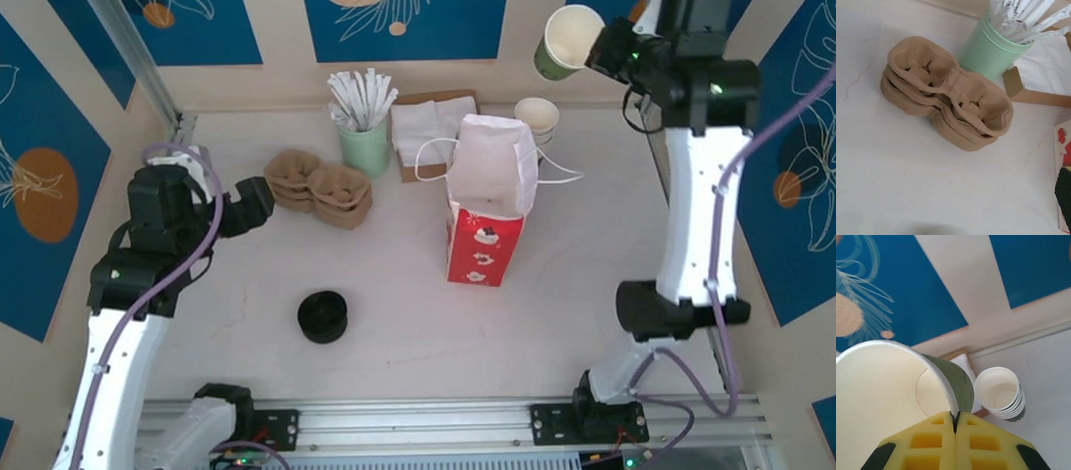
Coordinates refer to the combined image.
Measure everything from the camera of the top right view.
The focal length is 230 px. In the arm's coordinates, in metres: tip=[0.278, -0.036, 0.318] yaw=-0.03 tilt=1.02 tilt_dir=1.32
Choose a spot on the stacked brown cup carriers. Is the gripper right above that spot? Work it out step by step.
Stacked brown cup carriers: at (945, 92)
Where the gripper would land: (873, 216)
Gap right in the picture ~ 0.073 m
Gap up in the picture ~ 0.157 m
Picture right, in the arm's axes = (cos(yaw), sin(yaw)) = (cos(-0.03), sin(-0.03)) = (1.000, -0.030)
Picture up, in the arm's axes = (-sin(yaw), cos(yaw)) = (0.030, 1.000)
Move = gap right * picture right + gap up * picture up = 0.073 * (1.000, -0.030) + 0.157 * (0.030, 1.000) = (0.078, 0.155) m
New position = tip + move = (0.278, -0.036) + (0.078, 0.155) = (0.356, 0.119) m
Distance to move = sqrt(0.078**2 + 0.155**2) = 0.174 m
Lined up (within 0.02 m)? 0.174 >= 0.02, so no
